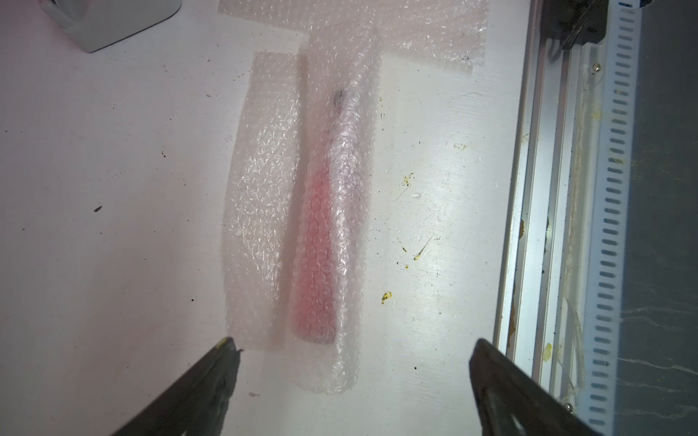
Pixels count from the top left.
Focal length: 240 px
The along-axis distance from the fingertips to the bubble wrap sheet located at (260,233) works out to 157 millimetres.
Measured left/right from the fingertips, the bubble wrap sheet located at (260,233) sits 93 millimetres left.
